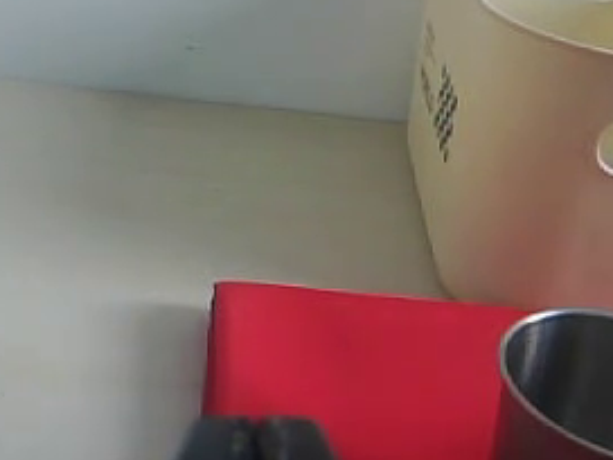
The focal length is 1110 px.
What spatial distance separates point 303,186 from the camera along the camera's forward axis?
0.621 m

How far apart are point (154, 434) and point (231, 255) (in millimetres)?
138

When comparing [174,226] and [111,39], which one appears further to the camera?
[111,39]

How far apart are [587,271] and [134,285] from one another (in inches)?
8.03

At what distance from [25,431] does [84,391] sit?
33mm

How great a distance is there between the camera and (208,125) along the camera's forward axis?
2.207 ft

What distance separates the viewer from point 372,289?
54.0cm

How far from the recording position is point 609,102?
1.470 ft

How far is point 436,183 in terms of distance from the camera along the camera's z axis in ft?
1.896

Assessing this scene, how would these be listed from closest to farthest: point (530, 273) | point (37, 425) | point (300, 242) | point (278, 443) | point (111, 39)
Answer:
point (278, 443) < point (37, 425) < point (530, 273) < point (300, 242) < point (111, 39)

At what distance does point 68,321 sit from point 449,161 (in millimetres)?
199

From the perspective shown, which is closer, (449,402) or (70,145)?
(449,402)

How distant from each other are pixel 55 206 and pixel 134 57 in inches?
5.93

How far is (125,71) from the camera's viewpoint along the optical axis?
68.5cm

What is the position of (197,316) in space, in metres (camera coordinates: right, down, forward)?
(-0.050, 0.039, 0.501)

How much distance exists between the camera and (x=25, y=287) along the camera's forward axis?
1.642 feet

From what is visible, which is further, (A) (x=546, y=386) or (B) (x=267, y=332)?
(B) (x=267, y=332)

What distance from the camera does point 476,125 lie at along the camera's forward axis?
50.6 cm

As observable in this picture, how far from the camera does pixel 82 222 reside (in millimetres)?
556

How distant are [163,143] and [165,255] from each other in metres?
0.123

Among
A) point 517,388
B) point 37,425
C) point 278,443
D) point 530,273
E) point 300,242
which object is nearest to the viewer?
point 278,443

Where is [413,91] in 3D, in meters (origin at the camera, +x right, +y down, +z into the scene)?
(0.067, -0.087, 0.693)

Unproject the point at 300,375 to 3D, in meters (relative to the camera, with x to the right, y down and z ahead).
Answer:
(-0.002, 0.057, 0.439)
